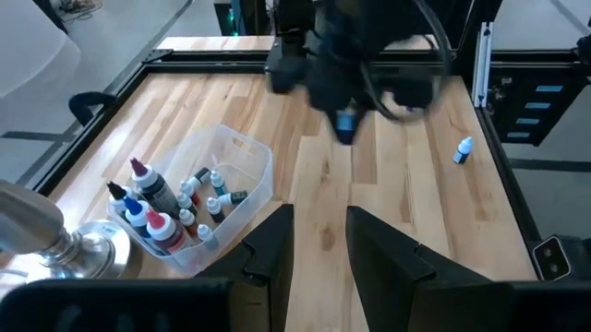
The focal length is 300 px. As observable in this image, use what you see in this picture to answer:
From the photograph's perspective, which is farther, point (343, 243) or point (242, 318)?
point (343, 243)

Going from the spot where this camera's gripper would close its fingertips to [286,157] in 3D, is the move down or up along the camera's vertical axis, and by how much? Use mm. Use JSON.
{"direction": "up", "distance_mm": 40}

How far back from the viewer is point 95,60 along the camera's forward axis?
2.674 m

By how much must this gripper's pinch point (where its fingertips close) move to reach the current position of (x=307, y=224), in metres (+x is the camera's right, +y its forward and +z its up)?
(0.005, 0.325, -0.061)

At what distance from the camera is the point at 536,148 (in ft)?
5.336

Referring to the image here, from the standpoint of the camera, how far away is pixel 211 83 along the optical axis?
2.302ft

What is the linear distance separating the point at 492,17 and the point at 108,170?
29.94 inches

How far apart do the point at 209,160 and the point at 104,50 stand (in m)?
3.026

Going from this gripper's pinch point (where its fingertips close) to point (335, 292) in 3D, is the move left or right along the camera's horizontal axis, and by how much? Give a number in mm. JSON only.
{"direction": "right", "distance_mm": 37}

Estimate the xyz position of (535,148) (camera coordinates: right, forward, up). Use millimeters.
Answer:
(1307, 1627, 116)

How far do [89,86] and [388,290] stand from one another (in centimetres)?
297.7

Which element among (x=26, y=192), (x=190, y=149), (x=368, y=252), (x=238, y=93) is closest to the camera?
(x=368, y=252)

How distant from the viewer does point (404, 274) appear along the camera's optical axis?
0.207 feet

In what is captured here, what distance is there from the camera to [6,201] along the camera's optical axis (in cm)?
27.8

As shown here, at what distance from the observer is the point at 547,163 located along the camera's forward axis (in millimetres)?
1554

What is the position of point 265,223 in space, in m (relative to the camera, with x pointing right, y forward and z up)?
(-0.009, 0.088, -0.016)

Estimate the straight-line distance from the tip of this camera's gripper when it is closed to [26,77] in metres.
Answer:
0.205

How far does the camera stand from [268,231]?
8.1 centimetres

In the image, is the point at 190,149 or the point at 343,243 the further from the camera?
the point at 190,149

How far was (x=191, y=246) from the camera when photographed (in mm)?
377

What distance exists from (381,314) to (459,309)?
1.31 inches

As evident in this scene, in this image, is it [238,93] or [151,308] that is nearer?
[151,308]

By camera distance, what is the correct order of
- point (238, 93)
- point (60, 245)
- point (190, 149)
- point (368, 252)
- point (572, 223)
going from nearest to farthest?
point (368, 252) → point (60, 245) → point (190, 149) → point (238, 93) → point (572, 223)

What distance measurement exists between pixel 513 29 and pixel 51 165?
125.31 inches

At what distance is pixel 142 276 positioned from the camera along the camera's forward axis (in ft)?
1.306

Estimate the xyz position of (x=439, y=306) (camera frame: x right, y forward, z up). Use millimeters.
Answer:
(25, 52, -24)

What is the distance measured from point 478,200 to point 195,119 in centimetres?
53.2
